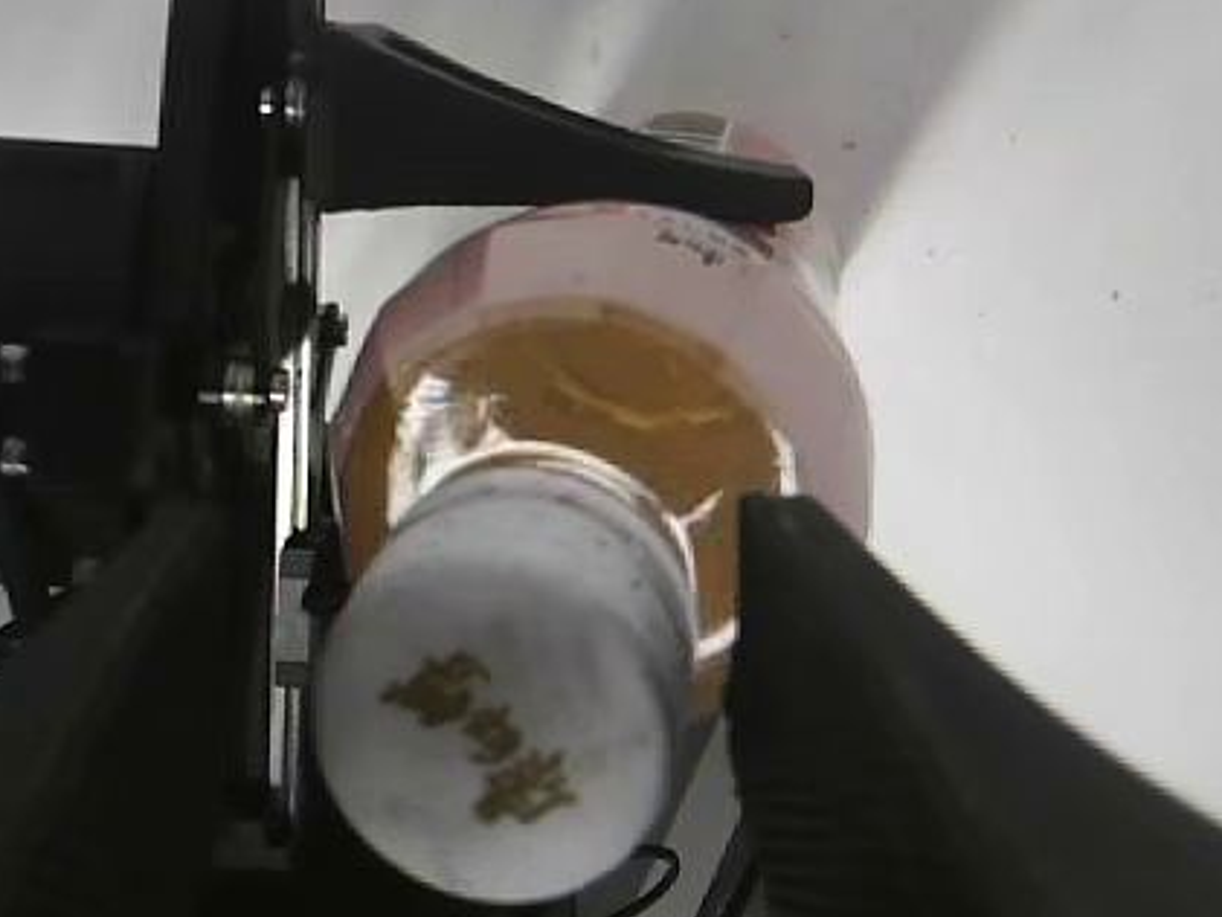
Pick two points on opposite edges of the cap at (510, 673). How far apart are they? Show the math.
Physical size: about 2.8 cm
Edge pixels: (326, 642), (690, 705)
Apparent size = sqrt((690 - 326)^2 + (705 - 642)^2) = 369 px
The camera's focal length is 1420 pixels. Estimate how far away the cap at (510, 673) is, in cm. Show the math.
Distance = focal length * physical size / apparent size = 1420 * 2.8 / 369 = 10.8 cm
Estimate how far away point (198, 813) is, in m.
0.109
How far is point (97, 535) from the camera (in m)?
0.186
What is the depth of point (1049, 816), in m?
0.074
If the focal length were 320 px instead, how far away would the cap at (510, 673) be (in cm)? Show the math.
Distance = focal length * physical size / apparent size = 320 * 2.8 / 369 = 2.4 cm
